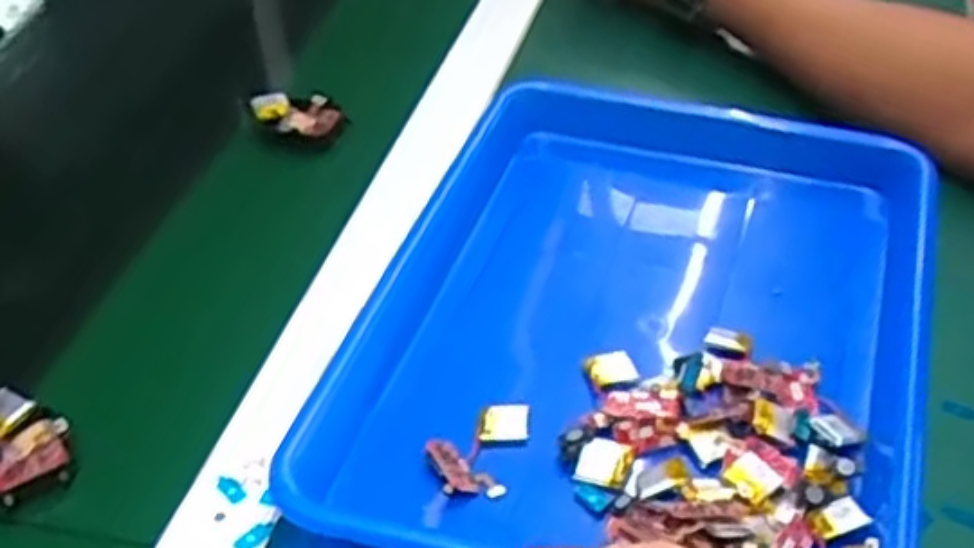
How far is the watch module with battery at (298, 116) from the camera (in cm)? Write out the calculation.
Edges: (254, 118), (348, 119)
Actual size ≈ 5.7 cm
Size in pixels = √((348 - 254)² + (119 - 118)²) = 94 px
Focal length ≈ 1090 px
Distance = focal length · actual size / size in pixels = 1090 · 5.7 / 94 = 66.1 cm
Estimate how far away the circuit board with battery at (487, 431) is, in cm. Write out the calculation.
Edges: (426, 442), (526, 441)
Actual size ≈ 4.3 cm
Size in pixels = √((526 - 426)² + (442 - 441)²) = 100 px
Distance = focal length · actual size / size in pixels = 1090 · 4.3 / 100 = 46.9 cm
